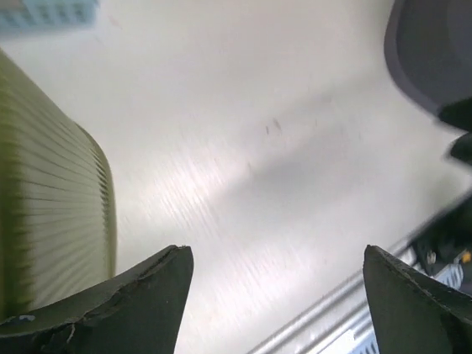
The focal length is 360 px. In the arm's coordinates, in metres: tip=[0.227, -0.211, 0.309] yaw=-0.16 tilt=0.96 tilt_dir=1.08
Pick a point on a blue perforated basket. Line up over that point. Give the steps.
Blue perforated basket: pixel (2, 16)
Going straight down, the gripper lands at: (172, 234)
Gap right in the image ≈ -0.156 m
Gap up in the image ≈ 0.199 m
Image right, in the arm's axes = (cos(yaw), sin(yaw)) = (cos(-0.16), sin(-0.16)) = (0.987, -0.159)
Image up, in the arm's axes = (-sin(yaw), cos(yaw)) = (0.159, 0.987)
Move = gap right × image right + gap up × image up = -0.156 × (0.987, -0.159) + 0.199 × (0.159, 0.987) = (-0.122, 0.221) m
New position = tip + move = (0.227, -0.211) + (-0.122, 0.221) = (0.105, 0.010) m
Distance to move = √((-0.122)² + 0.221²) = 0.252 m
Lined up to begin with (within 0.02 m)? 0.252 ≥ 0.02, so no
